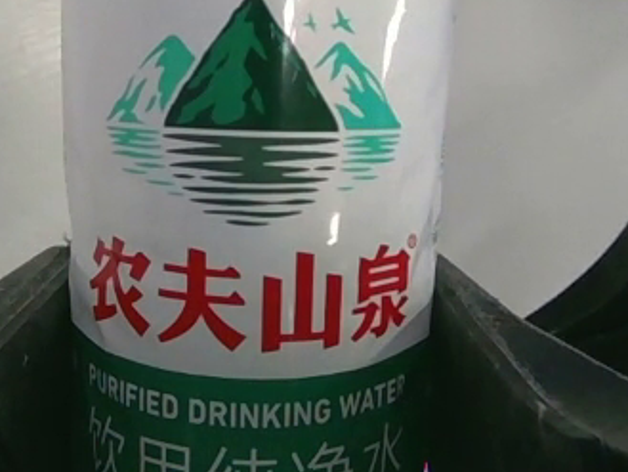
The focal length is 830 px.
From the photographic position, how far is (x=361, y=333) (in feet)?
0.35

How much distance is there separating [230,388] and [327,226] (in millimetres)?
24

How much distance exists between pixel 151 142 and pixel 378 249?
32 millimetres

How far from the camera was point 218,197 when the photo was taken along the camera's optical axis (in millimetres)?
100

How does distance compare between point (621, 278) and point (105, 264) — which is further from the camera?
point (621, 278)

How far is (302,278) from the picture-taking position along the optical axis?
0.337 feet

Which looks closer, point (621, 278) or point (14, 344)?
point (14, 344)

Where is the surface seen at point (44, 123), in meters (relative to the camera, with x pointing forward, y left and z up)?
(0.311, 0.103, 0.043)

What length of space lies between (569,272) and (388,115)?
0.51 meters

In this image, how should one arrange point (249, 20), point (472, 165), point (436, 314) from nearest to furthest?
point (249, 20) < point (436, 314) < point (472, 165)

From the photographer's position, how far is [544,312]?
1.029 feet

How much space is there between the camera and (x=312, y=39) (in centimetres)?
9.7

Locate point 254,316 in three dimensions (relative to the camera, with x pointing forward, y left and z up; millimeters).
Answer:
(103, 7, -10)

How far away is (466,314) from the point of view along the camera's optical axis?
0.11m

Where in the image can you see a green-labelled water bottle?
(251, 146)

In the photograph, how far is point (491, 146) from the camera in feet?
1.70

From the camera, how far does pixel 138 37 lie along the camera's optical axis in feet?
0.32
